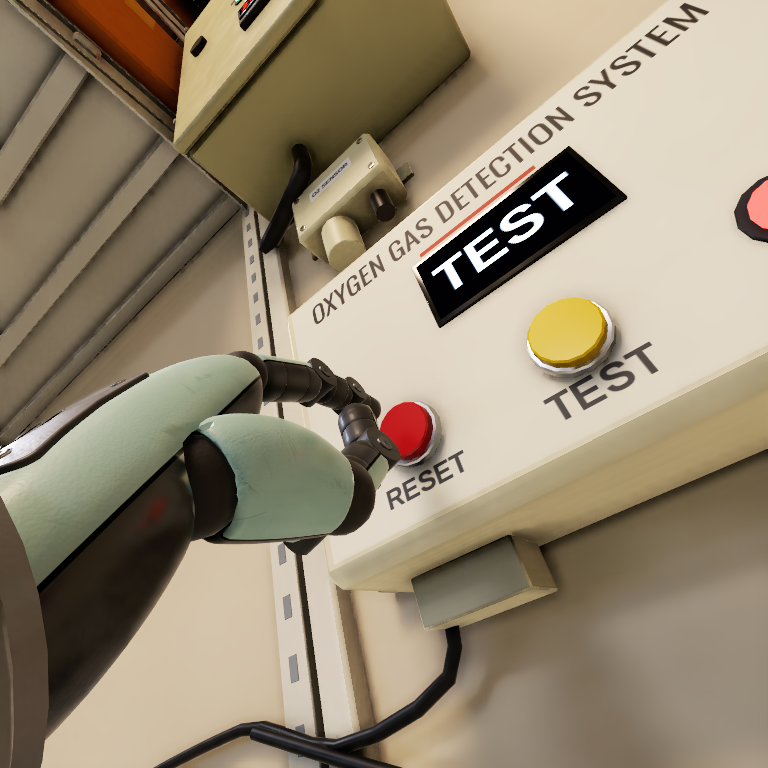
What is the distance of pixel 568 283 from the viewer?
19.0 cm

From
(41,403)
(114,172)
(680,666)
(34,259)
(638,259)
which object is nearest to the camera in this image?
(638,259)

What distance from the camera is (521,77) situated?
1.371ft

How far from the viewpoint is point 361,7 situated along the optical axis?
0.423 meters

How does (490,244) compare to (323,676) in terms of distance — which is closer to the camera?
(490,244)

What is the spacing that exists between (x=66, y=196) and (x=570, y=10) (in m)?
0.711

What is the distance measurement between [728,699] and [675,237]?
196mm

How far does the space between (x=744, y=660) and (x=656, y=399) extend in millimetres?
132

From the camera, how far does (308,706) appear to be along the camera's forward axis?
281 millimetres

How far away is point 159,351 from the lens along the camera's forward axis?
696 millimetres

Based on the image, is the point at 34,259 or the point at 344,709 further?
the point at 34,259

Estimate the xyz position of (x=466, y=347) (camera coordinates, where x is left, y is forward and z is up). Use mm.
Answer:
(-40, 210, 18)

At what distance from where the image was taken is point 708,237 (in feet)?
0.532

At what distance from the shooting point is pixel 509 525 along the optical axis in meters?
0.193

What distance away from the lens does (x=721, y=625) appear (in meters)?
0.193

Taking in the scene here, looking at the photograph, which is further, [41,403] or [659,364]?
[41,403]

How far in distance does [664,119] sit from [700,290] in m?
0.092

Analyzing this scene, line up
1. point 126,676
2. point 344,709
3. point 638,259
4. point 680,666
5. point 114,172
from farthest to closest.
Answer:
point 114,172, point 126,676, point 344,709, point 680,666, point 638,259

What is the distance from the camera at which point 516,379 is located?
18.7 cm

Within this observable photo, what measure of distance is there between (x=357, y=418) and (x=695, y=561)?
7.37 inches

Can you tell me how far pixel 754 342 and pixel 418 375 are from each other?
5.19 inches

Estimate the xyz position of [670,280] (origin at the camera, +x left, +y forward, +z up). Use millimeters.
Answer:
(-110, 164, 40)

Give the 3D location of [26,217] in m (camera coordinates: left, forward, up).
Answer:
(0.554, 0.663, 0.258)
